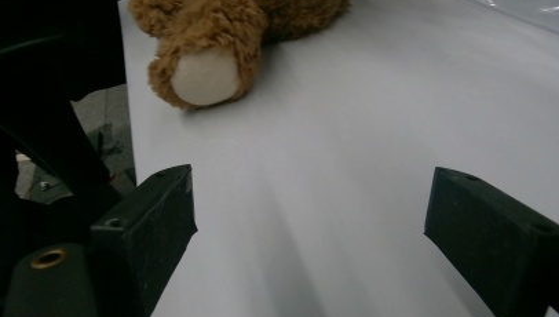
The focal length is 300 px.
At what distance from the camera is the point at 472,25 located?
23.0 centimetres

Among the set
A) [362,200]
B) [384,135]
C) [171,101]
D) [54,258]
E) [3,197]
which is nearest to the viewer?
[54,258]

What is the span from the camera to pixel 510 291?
66mm

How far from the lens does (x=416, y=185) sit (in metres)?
0.162

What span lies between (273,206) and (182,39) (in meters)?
0.124

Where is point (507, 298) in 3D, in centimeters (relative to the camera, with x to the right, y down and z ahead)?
(5.1, 3.2, 6.7)

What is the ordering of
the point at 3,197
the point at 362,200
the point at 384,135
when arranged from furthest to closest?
the point at 3,197, the point at 384,135, the point at 362,200

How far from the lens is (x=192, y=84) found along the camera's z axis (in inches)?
8.29

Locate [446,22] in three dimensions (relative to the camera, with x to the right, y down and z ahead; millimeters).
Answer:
(136, -110, 240)

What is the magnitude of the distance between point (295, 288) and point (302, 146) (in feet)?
0.290

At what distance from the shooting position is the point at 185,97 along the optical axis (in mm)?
219

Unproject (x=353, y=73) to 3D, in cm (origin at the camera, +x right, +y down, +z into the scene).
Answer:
(5.6, -6.5, 22.9)

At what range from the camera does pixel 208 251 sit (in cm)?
16.5

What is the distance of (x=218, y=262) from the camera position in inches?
6.31

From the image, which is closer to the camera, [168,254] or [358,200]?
[168,254]

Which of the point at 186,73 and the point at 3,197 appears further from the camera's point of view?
the point at 3,197

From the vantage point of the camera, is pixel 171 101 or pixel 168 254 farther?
pixel 171 101

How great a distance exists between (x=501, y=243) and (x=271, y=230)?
113mm

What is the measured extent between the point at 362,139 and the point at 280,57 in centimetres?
11.9

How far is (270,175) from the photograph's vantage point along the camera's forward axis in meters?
0.188

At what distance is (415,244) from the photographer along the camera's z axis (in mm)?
143

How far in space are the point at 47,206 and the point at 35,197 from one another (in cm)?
116.7

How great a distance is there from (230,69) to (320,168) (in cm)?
9.6
